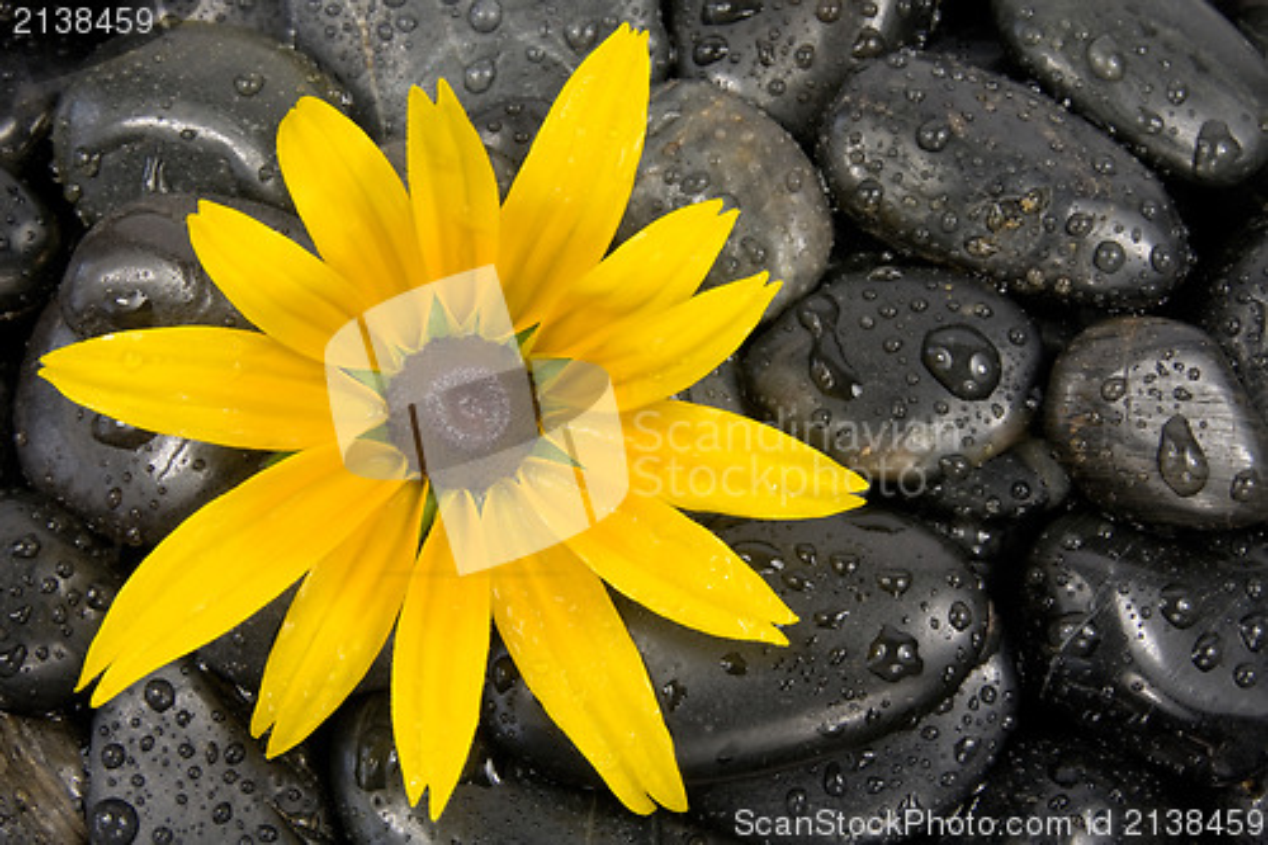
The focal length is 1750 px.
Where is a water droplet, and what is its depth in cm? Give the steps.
Pixel: (1183, 458)
Opposite edges: (1172, 417), (1190, 493)
Span in pixels = √((1190 − 1172)² + (493 − 417)²) = 78 px
Actual span ≈ 1.1 cm
Depth = focal length × actual span ÷ span in pixels = 1750 × 1.1 ÷ 78 = 24.7 cm
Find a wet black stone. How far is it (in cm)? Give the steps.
Pixel: (810, 683)
Opposite edges: (511, 749), (977, 587)
Span in pixels = √((977 − 511)² + (749 − 587)²) = 493 px
Actual span ≈ 6.4 cm
Depth = focal length × actual span ÷ span in pixels = 1750 × 6.4 ÷ 493 = 22.7 cm
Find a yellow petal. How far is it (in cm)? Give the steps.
Pixel: (229, 564)
Opposite edges: (79, 678), (348, 473)
Span in pixels = √((348 − 79)² + (678 − 473)²) = 338 px
Actual span ≈ 3.7 cm
Depth = focal length × actual span ÷ span in pixels = 1750 × 3.7 ÷ 338 = 19.2 cm
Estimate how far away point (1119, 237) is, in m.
0.246
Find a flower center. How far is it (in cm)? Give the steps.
Pixel: (462, 412)
Opposite edges: (409, 356), (518, 465)
Span in pixels = √((518 − 409)² + (465 − 356)²) = 154 px
Actual span ≈ 1.7 cm
Depth = focal length × actual span ÷ span in pixels = 1750 × 1.7 ÷ 154 = 19.3 cm
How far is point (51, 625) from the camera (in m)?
0.229
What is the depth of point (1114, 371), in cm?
24.2
